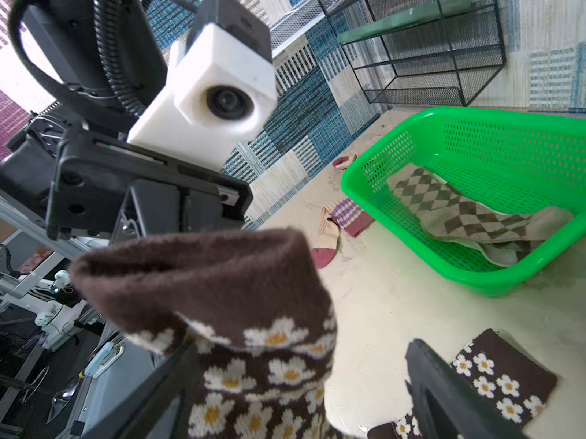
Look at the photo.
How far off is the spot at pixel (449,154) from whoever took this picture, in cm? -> 53.0 centimetres
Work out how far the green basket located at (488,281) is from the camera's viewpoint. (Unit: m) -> 0.259 metres
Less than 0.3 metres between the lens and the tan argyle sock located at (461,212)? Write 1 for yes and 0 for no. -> 0
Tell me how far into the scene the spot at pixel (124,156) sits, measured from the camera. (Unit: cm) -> 13.4 centimetres
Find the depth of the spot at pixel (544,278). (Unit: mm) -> 307 millimetres
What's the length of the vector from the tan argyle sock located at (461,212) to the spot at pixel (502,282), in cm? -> 16.3 centimetres
